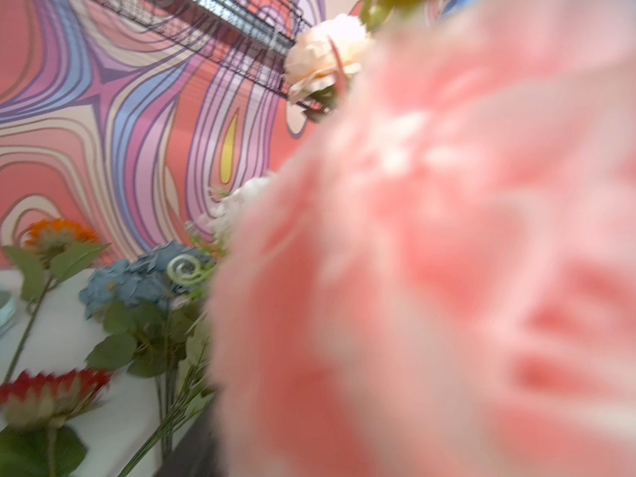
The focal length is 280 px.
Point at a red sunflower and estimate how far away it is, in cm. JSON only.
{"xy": [51, 391], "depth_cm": 25.7}
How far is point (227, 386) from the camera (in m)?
0.09
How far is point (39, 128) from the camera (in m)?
0.41
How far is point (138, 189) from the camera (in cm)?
52.2
